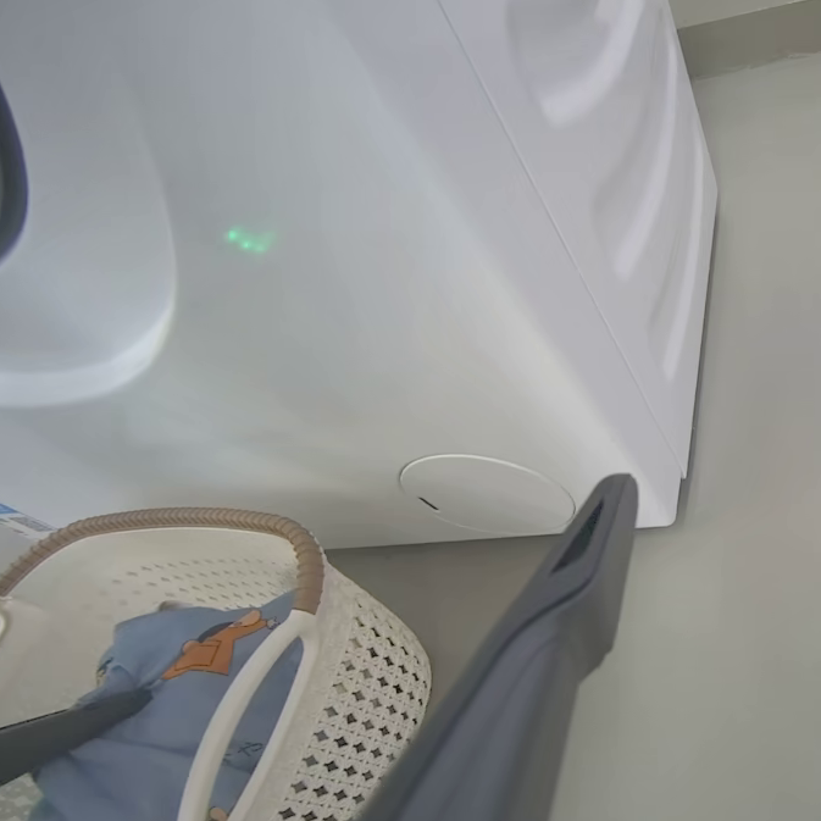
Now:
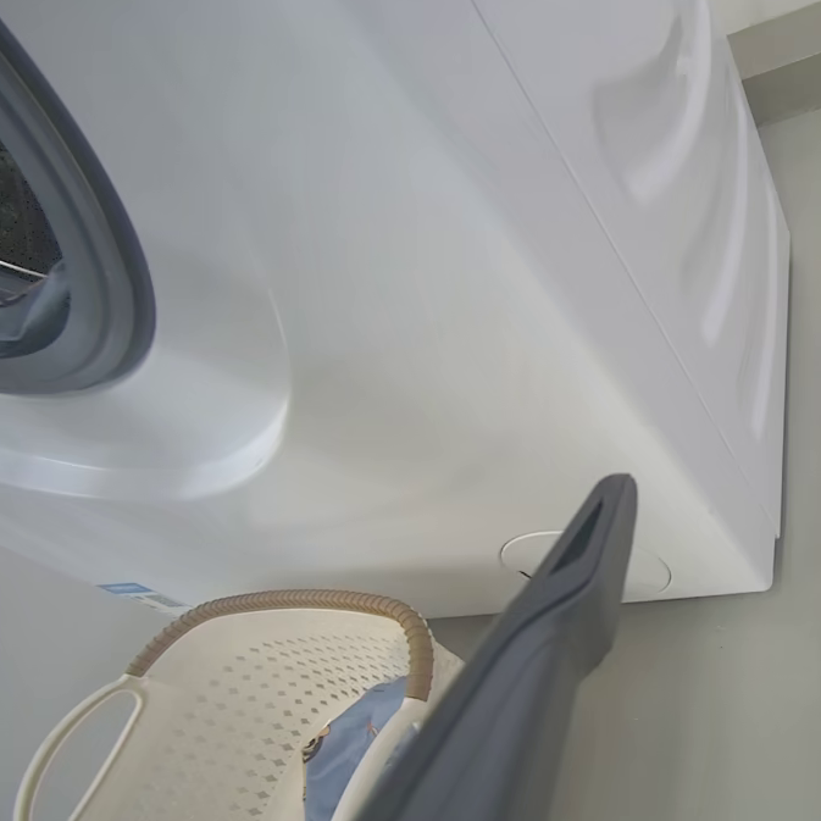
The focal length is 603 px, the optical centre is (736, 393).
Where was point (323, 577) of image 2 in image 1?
[208, 500]
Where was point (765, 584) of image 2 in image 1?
[668, 521]
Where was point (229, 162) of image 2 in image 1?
[117, 24]
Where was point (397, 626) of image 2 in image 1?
[287, 544]
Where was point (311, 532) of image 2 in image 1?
[195, 447]
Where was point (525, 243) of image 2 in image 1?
[428, 138]
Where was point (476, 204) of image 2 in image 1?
[377, 90]
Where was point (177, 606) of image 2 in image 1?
[43, 529]
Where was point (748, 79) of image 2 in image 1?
[684, 29]
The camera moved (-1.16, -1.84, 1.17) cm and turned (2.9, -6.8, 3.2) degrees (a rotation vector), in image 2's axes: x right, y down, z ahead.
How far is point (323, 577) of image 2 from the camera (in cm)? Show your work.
Same point in image 1: (208, 500)
Lens distortion: too large to triangulate
Depth by eye ≈ 41.7 cm
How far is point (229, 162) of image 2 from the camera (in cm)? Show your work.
Same point in image 1: (117, 24)
Lens distortion: too large to triangulate
Depth by eye ≈ 16.7 cm
